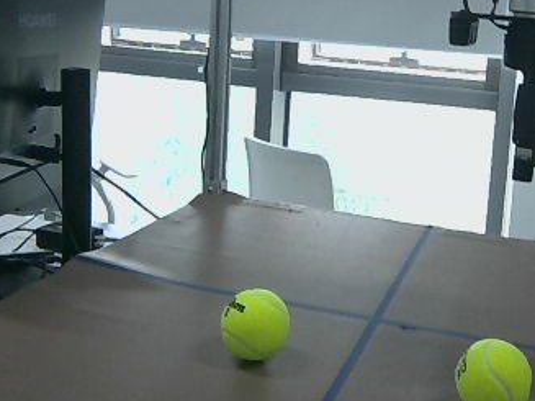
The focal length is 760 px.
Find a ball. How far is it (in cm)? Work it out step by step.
Location: (491, 375)
Edge pixels: (455, 379), (530, 379)
Span in pixels = 530 - 455 = 75 px
Actual span ~ 6.5 cm
Distance = focal length * actual span / span in pixels = 760 * 6.5 / 75 = 65.9 cm
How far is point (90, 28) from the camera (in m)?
1.237
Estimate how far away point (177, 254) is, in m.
1.018
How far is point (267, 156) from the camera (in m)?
2.074
